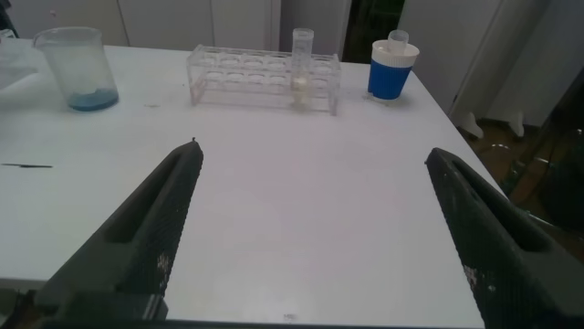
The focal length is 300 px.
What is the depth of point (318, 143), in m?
0.422
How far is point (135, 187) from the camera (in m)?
0.333
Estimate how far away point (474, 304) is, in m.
0.257
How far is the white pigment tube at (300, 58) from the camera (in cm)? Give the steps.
Physical size ≈ 12.3 cm
Edges: (299, 110), (302, 28)
Size in pixels = √((302 − 299)² + (110 − 28)²) = 82 px
Depth = focal length × physical size ÷ size in pixels = 300 × 12.3 ÷ 82 = 45.0 cm
